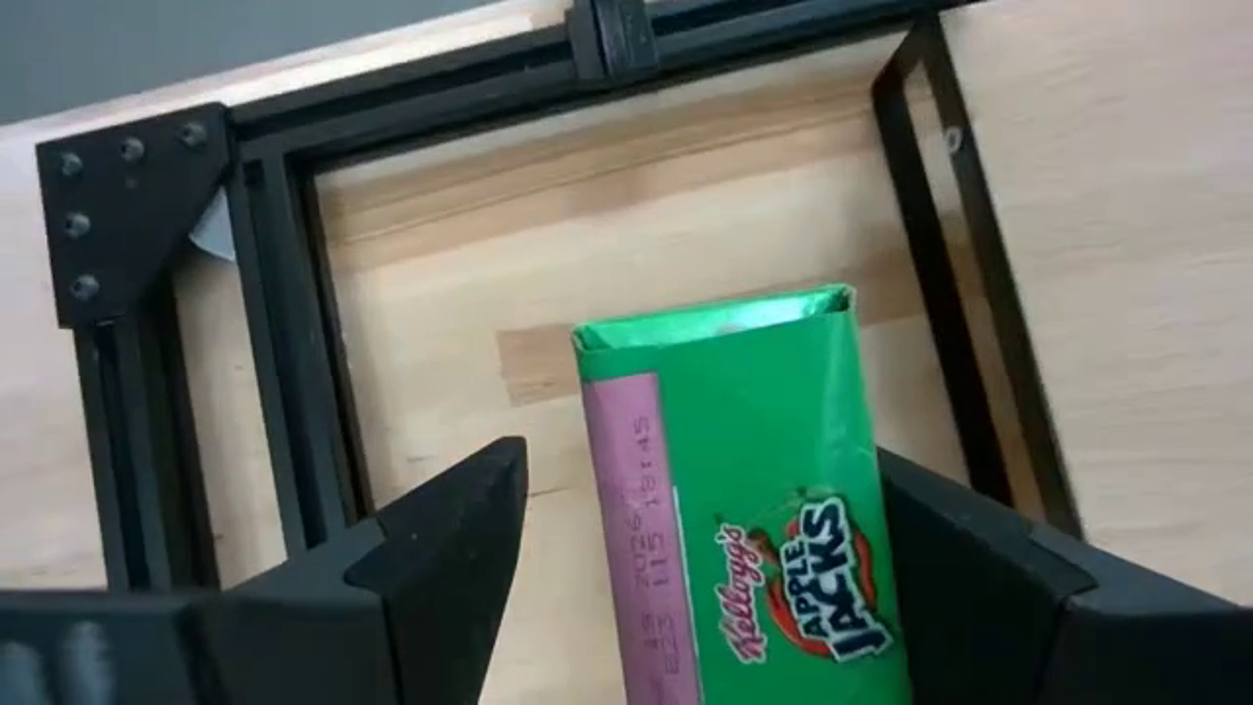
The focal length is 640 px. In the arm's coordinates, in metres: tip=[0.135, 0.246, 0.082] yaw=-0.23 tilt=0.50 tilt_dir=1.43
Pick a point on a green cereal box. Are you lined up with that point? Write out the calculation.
Green cereal box: at (754, 510)
Where the gripper would land: (689, 467)
Gap right in the picture ≈ 0.008 m
Gap up in the picture ≈ -0.005 m
Picture right, in the arm's axes = (cos(yaw), sin(yaw)) = (cos(-0.23), sin(-0.23)) = (0.974, -0.228)
Picture up, in the arm's axes = (-sin(yaw), cos(yaw)) = (0.228, 0.974)
Move = gap right × picture right + gap up × picture up = 0.008 × (0.974, -0.228) + (-0.005) × (0.228, 0.974) = (0.007, -0.007) m
Goal = tip + move = (0.135, 0.246) + (0.007, -0.007) = (0.142, 0.239) m
Distance to move = √(0.007² + (-0.007)²) = 0.010 m
Lined up (within 0.02 m)? 0.010 < 0.02, so yes
